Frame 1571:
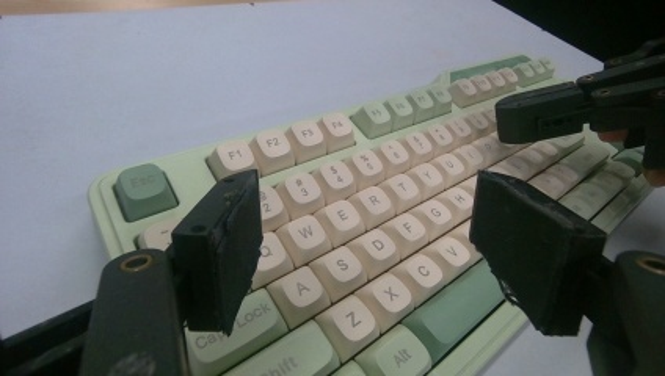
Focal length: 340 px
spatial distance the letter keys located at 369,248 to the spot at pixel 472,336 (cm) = 5.2
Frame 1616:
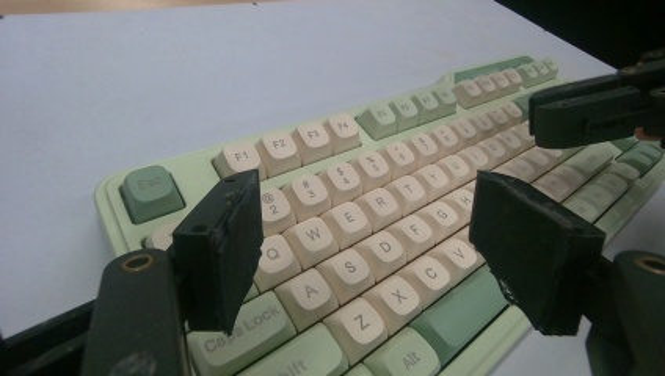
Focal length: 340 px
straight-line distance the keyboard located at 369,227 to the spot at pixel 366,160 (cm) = 3.6
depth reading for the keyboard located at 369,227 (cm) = 14.9
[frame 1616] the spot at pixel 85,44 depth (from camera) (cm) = 24.1
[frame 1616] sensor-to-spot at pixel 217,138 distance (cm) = 20.7
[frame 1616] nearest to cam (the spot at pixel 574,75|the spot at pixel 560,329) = spot at pixel 560,329
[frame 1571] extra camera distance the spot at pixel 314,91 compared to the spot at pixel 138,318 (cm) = 21.4
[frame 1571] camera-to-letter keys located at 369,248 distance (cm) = 14.0
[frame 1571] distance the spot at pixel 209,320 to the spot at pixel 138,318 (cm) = 1.9
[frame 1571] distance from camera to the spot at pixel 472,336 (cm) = 13.2
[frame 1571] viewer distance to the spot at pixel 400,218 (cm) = 15.5
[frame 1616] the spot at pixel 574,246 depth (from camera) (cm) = 6.5
